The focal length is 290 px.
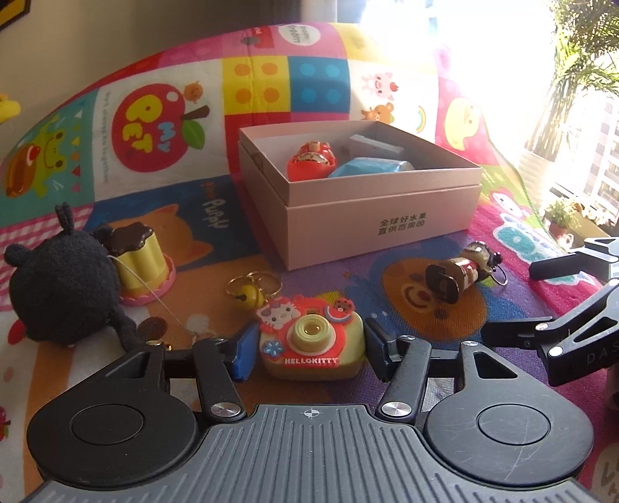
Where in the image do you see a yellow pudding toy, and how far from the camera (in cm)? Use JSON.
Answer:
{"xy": [139, 263], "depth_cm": 17.4}

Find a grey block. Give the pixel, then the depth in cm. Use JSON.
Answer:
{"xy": [373, 146], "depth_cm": 33.0}

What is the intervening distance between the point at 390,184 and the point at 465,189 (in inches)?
3.54

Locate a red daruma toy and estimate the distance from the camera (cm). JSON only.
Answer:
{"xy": [311, 160], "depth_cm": 28.2}

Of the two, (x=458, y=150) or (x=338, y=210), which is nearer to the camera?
(x=338, y=210)

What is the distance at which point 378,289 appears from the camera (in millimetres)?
201

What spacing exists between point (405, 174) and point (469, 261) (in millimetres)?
80

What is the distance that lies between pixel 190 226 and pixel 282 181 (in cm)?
12.8

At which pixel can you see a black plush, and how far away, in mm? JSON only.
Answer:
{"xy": [62, 290], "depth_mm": 120}

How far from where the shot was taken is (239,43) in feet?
1.154

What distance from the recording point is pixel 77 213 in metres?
0.292

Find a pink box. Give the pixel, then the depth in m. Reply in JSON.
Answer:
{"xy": [382, 224], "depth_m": 0.219}

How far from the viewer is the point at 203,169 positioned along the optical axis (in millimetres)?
369

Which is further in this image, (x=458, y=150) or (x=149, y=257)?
(x=458, y=150)

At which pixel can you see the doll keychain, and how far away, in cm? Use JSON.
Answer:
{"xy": [460, 271], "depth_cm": 17.8}

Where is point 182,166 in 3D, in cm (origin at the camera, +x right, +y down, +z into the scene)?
(-17.5, -12.3, 35.8)

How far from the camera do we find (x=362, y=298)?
0.194 m

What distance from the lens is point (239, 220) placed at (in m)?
0.275

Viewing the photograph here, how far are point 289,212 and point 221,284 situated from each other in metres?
0.073

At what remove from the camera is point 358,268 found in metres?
0.219

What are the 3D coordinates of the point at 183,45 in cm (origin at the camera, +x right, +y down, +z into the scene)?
(-20.7, -34.6, 34.7)

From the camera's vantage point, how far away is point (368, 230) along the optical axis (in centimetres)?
21.7

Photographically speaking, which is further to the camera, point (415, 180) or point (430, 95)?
point (430, 95)
